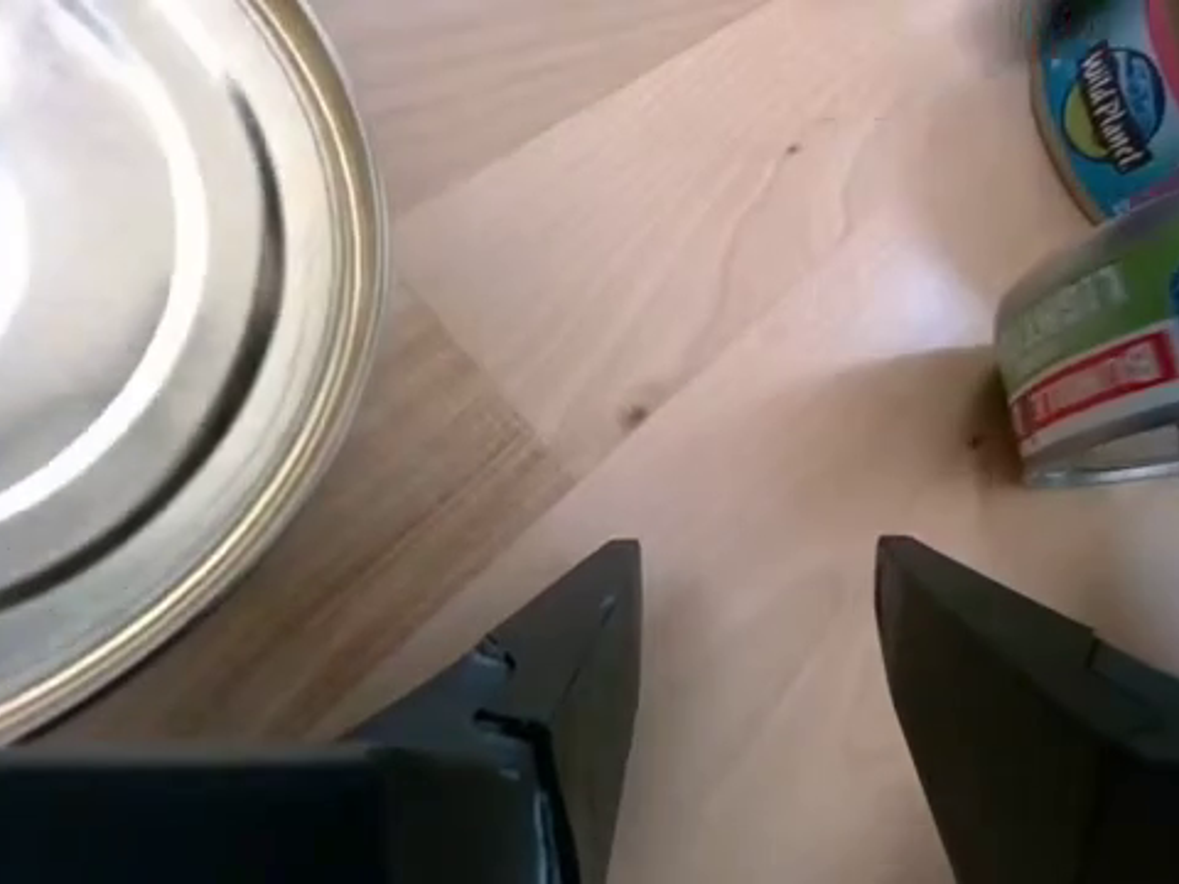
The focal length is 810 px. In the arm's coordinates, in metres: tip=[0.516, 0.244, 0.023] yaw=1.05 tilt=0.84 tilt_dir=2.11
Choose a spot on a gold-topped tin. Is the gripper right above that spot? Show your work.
Gold-topped tin: pixel (67, 345)
Where the gripper would land: (682, 596)
Offset right in the picture ≈ -0.083 m
Offset up in the picture ≈ 0.023 m
Picture right, in the arm's axes = (cos(yaw), sin(yaw)) = (cos(1.05), sin(1.05)) = (0.498, 0.867)
Picture up, in the arm's axes = (-sin(yaw), cos(yaw)) = (-0.867, 0.498)
Move = offset right × picture right + offset up × picture up = -0.083 × (0.498, 0.867) + 0.023 × (-0.867, 0.498) = (-0.061, -0.061) m
Target = tip + move = (0.516, 0.244) + (-0.061, -0.061) = (0.455, 0.183) m
Length of the move = √((-0.061)² + (-0.061)²) = 0.086 m
Lined up (within 0.02 m)? 0.086 ≥ 0.02, so no
